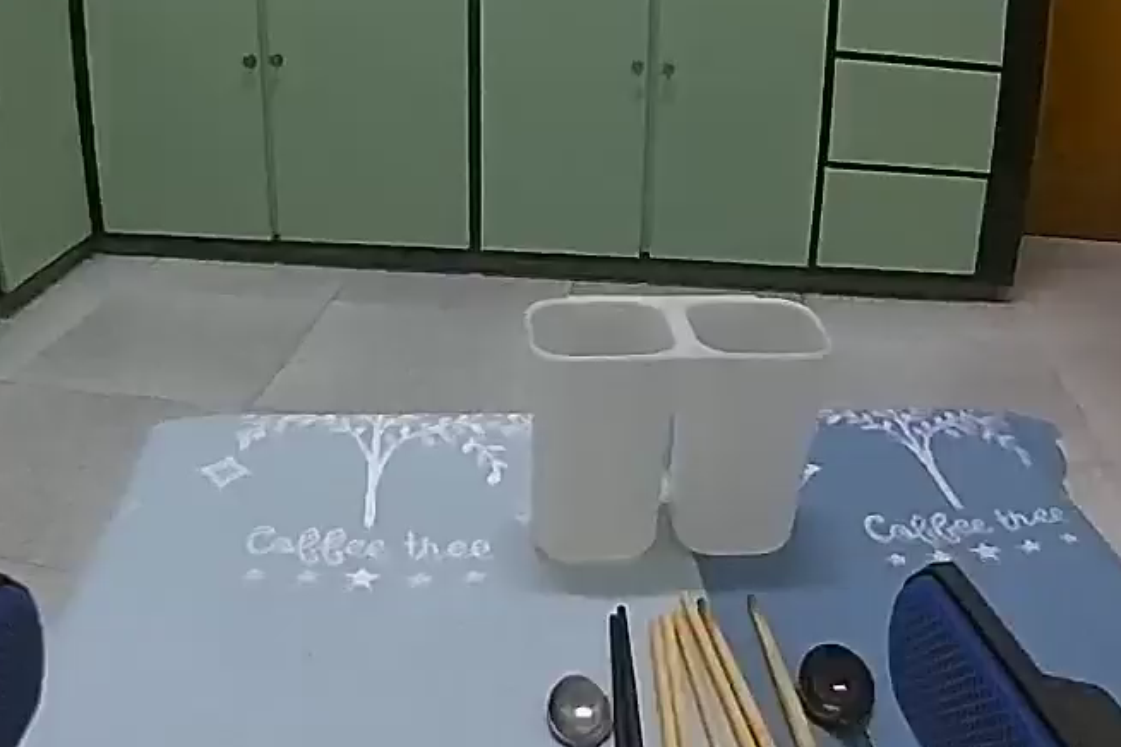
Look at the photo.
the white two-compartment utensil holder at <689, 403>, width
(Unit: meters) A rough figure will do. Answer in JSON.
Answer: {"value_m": 0.14}
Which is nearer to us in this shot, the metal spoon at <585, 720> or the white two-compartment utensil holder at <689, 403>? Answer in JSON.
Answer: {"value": "metal spoon"}
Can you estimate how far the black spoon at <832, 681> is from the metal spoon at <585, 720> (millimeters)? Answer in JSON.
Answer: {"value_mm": 114}
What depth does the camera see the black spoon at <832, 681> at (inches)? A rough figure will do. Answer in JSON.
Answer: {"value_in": 17}
